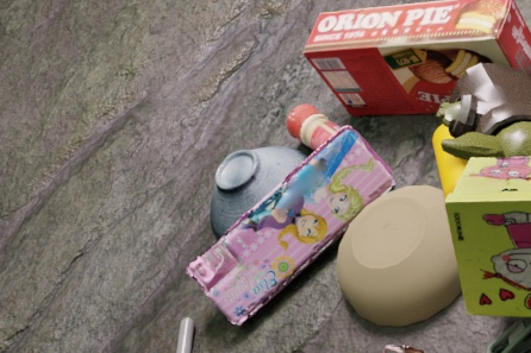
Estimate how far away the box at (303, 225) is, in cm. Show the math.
Edges: (210, 299), (373, 149)
Real size ≈ 22.9 cm
Apparent size = sqrt((373 - 210)^2 + (299 - 149)^2) = 222 px
Focal length ≈ 1090 px
Distance from the camera = focal length * real size / apparent size = 1090 * 22.9 / 222 = 112.4 cm
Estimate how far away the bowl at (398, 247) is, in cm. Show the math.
Edges: (399, 187), (399, 327)
Real size ≈ 13.6 cm
Apparent size = 327 - 187 = 140 px
Distance from the camera = focal length * real size / apparent size = 1090 * 13.6 / 140 = 105.9 cm
